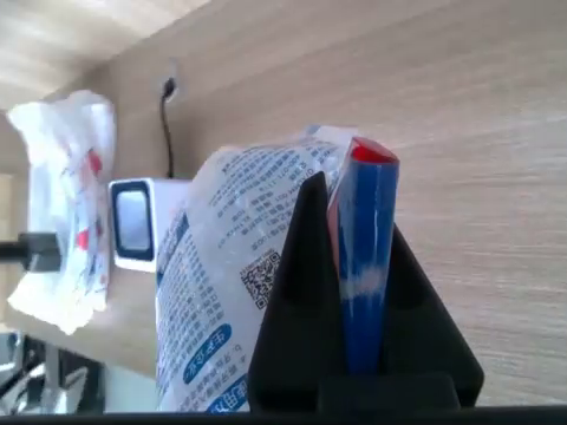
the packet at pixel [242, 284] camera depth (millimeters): 115
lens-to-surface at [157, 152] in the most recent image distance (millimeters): 533
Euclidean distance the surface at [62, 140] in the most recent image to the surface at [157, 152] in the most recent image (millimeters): 136
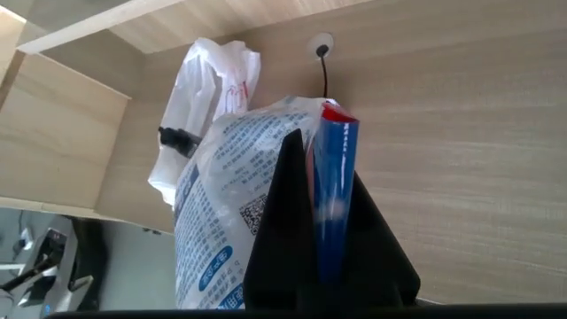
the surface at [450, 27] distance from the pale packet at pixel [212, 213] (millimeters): 482
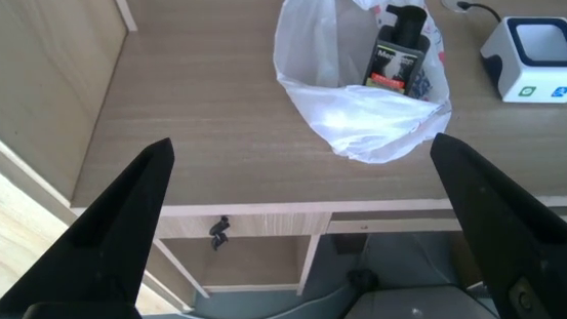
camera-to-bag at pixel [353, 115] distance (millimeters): 392
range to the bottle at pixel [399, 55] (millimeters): 415
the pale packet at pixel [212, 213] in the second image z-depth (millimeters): 120
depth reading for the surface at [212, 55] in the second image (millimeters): 535
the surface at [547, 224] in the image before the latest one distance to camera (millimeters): 324
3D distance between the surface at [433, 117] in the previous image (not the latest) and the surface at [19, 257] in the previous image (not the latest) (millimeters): 2842
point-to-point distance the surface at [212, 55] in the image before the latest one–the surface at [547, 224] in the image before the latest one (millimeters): 546
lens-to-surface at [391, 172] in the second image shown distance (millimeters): 423
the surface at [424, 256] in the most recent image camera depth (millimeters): 1085
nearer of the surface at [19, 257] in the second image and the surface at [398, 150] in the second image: surface at [398, 150] in the second image
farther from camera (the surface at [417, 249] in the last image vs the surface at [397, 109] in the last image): surface at [417, 249] in the last image
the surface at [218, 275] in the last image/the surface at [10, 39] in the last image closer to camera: surface at [10, 39] in the last image
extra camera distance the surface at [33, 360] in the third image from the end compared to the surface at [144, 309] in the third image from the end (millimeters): 1404
